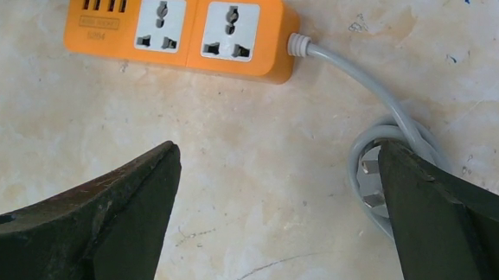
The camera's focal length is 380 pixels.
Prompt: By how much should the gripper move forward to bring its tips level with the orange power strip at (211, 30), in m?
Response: The orange power strip at (211, 30) is 0.093 m ahead.

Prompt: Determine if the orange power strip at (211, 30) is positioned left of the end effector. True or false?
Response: true

